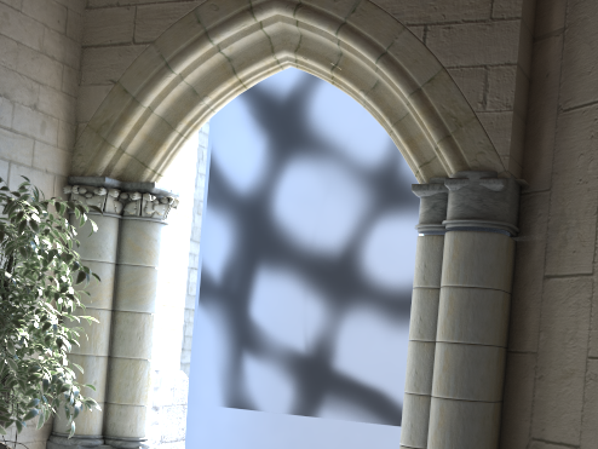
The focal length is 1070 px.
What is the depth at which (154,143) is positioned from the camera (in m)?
5.33

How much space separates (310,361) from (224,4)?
248 centimetres

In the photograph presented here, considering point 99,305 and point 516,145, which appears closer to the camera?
point 516,145

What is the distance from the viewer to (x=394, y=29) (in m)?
4.78

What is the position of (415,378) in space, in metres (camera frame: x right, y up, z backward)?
(0.51, -0.67, -4.67)

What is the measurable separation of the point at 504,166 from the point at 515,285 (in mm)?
541

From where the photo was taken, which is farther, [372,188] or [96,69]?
[372,188]

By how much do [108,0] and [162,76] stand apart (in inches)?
20.3

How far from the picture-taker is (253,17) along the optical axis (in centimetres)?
504

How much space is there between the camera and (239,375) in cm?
685

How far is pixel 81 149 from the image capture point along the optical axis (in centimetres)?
529

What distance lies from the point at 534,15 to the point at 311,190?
2.31 metres

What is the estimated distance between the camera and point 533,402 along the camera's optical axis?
4.48 m

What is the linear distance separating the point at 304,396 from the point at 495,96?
2.74 meters

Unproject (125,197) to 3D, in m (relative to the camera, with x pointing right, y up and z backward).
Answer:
(-0.85, 0.13, -5.28)

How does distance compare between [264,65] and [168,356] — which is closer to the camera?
[264,65]

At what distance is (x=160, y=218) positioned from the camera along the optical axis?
17.5 ft

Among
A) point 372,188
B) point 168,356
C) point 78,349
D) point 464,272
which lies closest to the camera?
point 464,272

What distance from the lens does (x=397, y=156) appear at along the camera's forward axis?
667cm

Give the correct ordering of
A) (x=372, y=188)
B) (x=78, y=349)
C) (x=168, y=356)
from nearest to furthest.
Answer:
1. (x=78, y=349)
2. (x=168, y=356)
3. (x=372, y=188)

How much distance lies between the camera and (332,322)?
6672 mm

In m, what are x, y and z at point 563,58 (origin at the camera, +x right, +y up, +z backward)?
(1.08, 0.67, -4.64)

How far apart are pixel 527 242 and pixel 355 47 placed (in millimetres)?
1127
